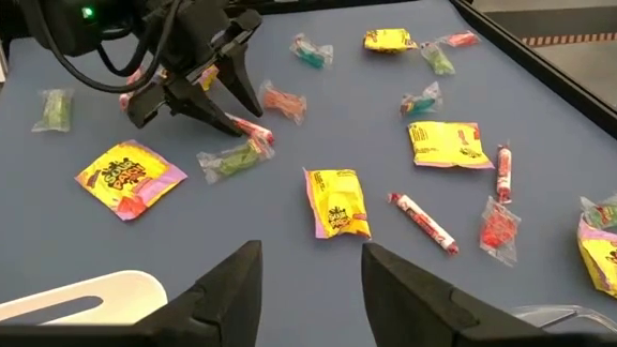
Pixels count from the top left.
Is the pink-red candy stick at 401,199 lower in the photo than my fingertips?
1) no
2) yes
1
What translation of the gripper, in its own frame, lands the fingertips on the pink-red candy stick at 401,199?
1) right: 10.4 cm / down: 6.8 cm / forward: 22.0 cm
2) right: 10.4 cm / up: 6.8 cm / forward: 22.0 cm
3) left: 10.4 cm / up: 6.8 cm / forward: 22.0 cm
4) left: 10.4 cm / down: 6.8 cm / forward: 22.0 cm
1
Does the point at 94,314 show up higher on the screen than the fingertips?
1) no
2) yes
1
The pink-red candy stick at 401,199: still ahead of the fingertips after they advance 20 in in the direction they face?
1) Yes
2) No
2
